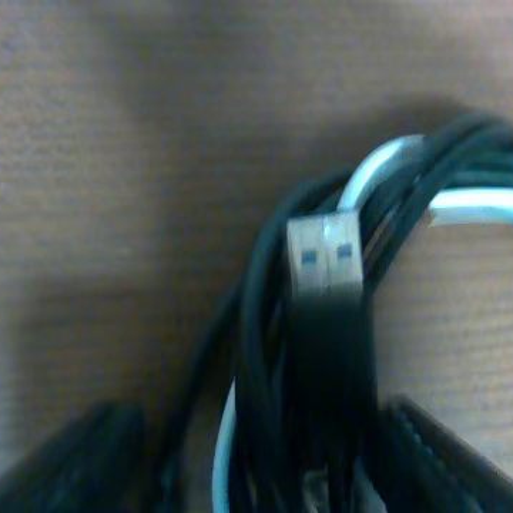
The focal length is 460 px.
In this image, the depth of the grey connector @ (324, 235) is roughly 8 cm.
